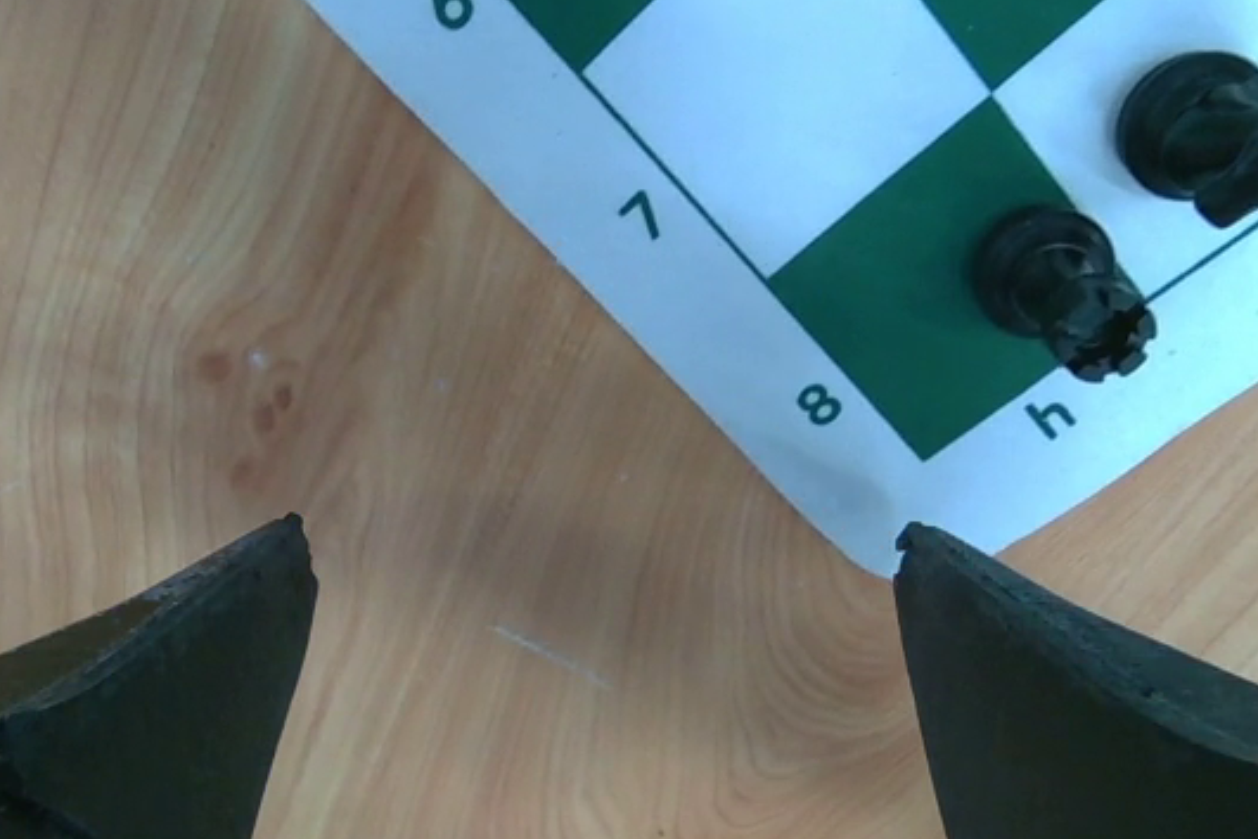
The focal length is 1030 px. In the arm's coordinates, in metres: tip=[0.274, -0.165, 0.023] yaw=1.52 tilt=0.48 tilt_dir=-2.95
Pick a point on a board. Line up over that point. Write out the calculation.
Board: pixel (766, 60)
Where the gripper would land: (614, 504)
Gap right in the picture ≈ 0.019 m
Gap up in the picture ≈ 0.067 m
Picture right, in the arm's axes = (cos(yaw), sin(yaw)) = (cos(1.52), sin(1.52)) = (0.051, 0.999)
Picture up, in the arm's axes = (-sin(yaw), cos(yaw)) = (-0.999, 0.051)
Move = gap right · picture right + gap up · picture up = 0.019 · (0.051, 0.999) + 0.067 · (-0.999, 0.051) = (-0.066, 0.022) m
Goal = tip + move = (0.274, -0.165) + (-0.066, 0.022) = (0.208, -0.143) m
Distance to move = √((-0.066)² + 0.022²) = 0.070 m
Lined up before moving (within 0.02 m)? 0.070 ≥ 0.02, so no
